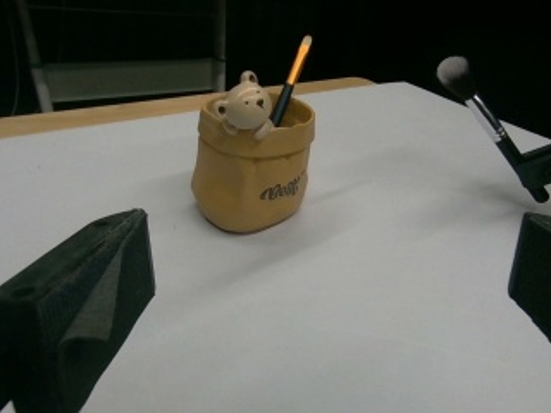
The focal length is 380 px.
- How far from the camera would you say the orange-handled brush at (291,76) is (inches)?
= 10.8
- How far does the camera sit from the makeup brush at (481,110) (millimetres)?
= 304
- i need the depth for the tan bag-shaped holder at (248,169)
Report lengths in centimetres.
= 23.6
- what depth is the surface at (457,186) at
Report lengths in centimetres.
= 35.6
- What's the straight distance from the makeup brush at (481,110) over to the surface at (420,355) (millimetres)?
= 215
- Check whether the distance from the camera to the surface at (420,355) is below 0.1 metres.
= no
